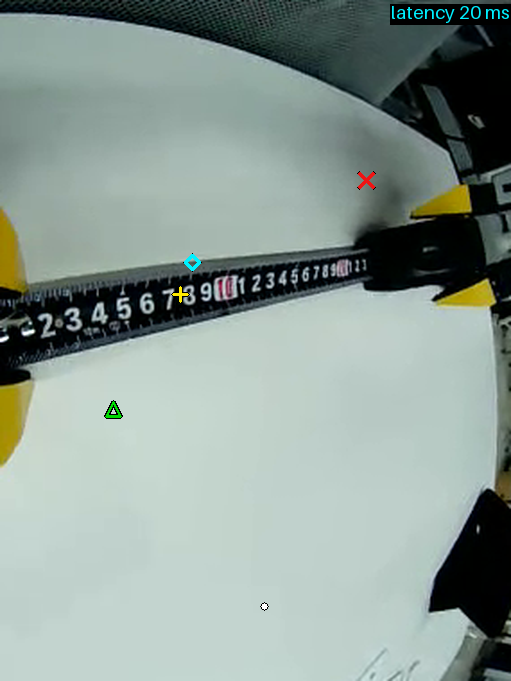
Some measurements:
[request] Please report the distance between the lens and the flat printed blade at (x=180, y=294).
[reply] 15.2 cm
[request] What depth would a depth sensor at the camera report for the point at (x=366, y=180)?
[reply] 29.3 cm
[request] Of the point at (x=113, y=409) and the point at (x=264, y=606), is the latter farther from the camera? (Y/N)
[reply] Y
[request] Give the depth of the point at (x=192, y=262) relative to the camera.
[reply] 16.6 cm
